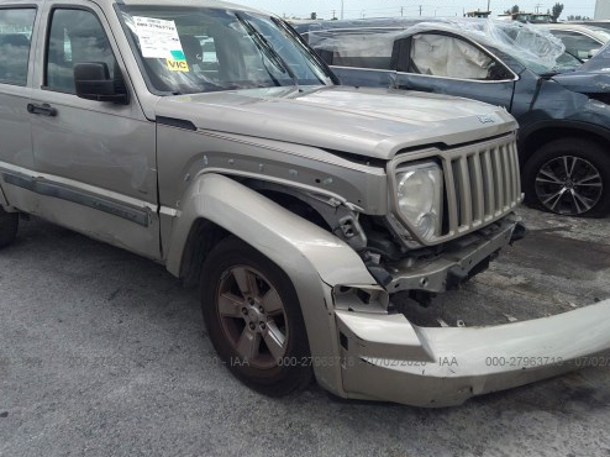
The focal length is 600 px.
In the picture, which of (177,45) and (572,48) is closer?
(177,45)

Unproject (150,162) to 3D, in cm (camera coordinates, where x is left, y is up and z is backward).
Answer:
(86, 37, -329)

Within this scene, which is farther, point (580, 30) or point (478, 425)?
point (580, 30)

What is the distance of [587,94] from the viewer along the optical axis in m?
6.00

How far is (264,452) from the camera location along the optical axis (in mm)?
2641

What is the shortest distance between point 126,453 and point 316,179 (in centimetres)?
145

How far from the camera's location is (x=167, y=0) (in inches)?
150

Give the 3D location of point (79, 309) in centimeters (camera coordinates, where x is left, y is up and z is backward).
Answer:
(149, -53, -391)

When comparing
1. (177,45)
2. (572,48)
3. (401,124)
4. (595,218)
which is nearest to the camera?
(401,124)

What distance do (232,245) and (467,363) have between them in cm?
117

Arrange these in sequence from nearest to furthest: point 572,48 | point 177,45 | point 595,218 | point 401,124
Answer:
point 401,124
point 177,45
point 595,218
point 572,48

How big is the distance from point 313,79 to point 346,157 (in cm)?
176

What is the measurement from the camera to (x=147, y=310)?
3.92m

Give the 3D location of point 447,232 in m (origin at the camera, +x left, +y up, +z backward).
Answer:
(-0.65, -0.02, -2.81)

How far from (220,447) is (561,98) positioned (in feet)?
16.1

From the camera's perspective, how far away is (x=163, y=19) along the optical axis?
3.61 meters

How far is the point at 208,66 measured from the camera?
3.64 meters

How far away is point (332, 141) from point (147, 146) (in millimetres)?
1191

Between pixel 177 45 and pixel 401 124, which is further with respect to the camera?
pixel 177 45

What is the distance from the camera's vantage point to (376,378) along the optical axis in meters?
2.48

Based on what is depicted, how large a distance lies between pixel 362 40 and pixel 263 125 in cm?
488

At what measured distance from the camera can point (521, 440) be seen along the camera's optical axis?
9.09ft

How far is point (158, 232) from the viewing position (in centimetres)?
337
